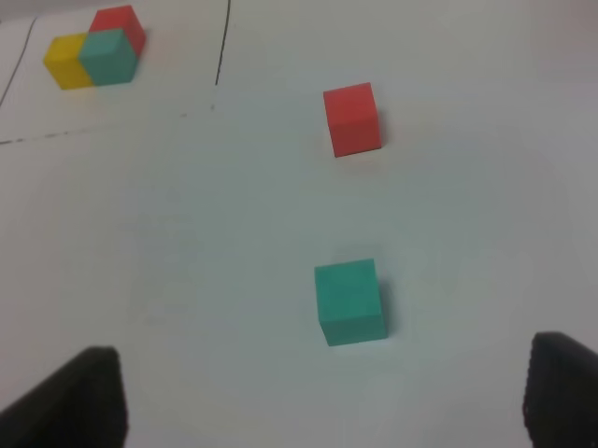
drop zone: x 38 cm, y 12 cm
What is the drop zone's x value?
The drop zone's x value is 38 cm.

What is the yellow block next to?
A teal block and a red block.

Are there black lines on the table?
Yes, there are.

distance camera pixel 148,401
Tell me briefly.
36.7 centimetres or so.

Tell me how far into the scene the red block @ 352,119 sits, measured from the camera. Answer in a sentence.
It's roughly 44.6 centimetres from the lens.

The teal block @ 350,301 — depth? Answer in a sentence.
The teal block @ 350,301 sits about 34.9 centimetres away.

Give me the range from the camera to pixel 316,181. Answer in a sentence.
It's 46.1 centimetres away.

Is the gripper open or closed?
The gripper is open.

